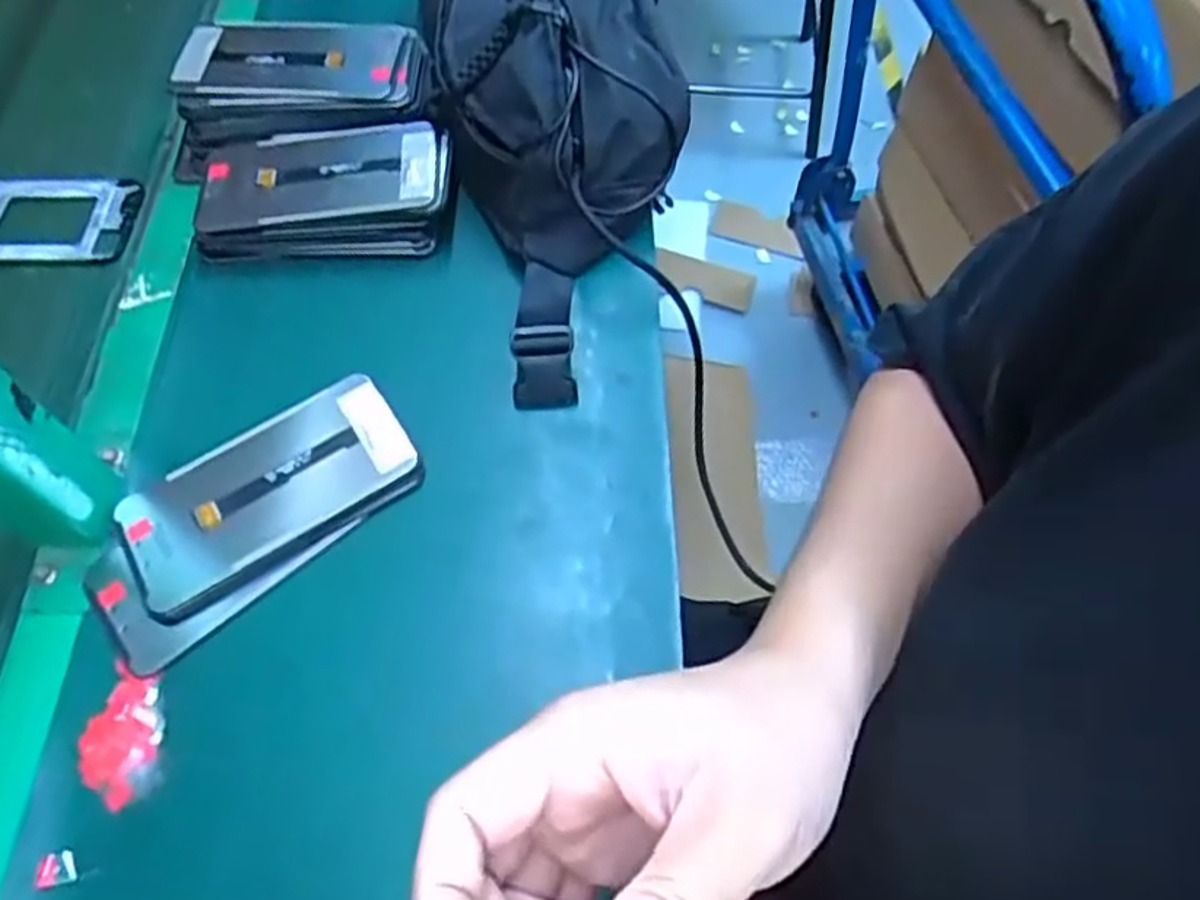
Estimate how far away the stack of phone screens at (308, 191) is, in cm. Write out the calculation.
Endpoints: (198, 194), (452, 191)
Physical span: about 16.5 cm
Span in the image = sqrt((452 - 198)^2 + (194 - 191)^2) = 254 px
Focal length: about 890 px
Depth = focal length * physical span / span in the image = 890 * 16.5 / 254 = 57.8 cm
